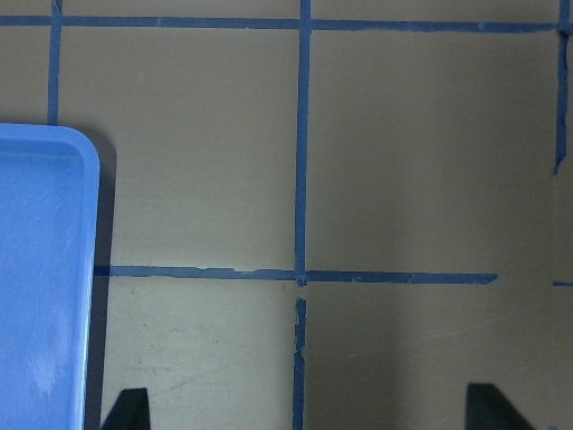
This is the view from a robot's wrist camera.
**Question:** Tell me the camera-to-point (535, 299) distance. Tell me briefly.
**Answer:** Roughly 19.7 in from the viewpoint.

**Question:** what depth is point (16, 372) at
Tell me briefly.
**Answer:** The depth is 19.1 in.

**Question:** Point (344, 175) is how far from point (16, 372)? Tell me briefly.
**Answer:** 14.4 in or so.

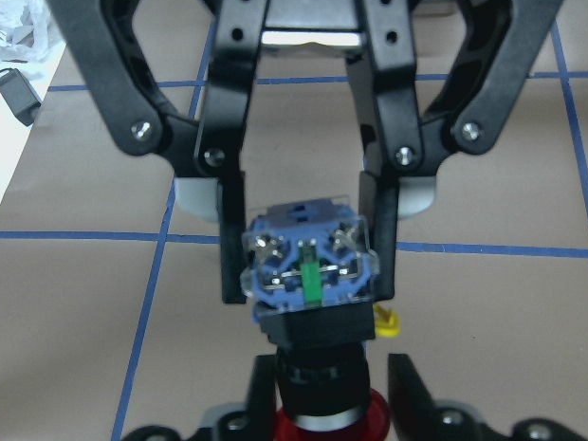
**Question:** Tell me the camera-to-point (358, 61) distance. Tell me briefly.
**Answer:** Roughly 4.8 in from the viewpoint.

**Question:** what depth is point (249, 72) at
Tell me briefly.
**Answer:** The depth is 4.5 in.

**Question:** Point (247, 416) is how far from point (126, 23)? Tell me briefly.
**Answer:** 4.3 in or so.

